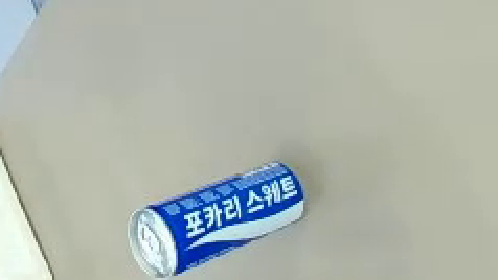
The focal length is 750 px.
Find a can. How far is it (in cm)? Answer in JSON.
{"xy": [183, 230], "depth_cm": 50.4}
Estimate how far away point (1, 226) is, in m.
0.955
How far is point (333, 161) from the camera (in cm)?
54.9
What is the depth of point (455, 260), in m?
0.481
